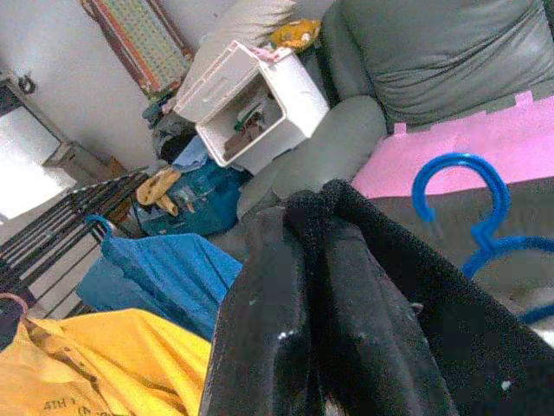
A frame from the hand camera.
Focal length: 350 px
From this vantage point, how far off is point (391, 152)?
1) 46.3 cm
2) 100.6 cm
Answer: 2)
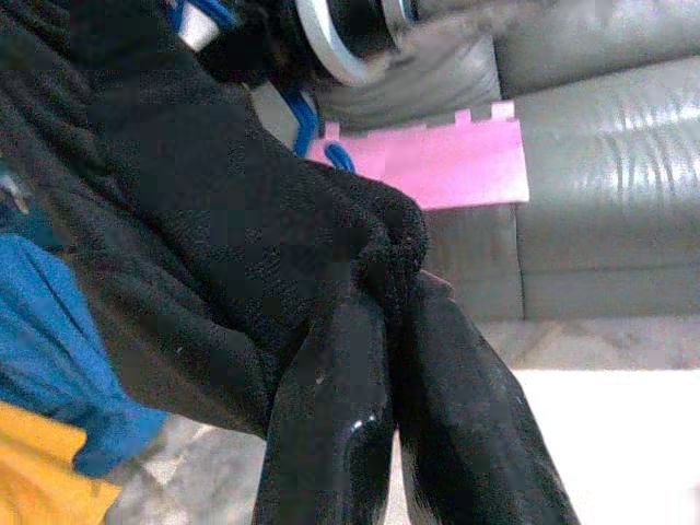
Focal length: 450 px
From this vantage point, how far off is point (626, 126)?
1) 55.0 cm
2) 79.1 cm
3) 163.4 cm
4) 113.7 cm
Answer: 2)
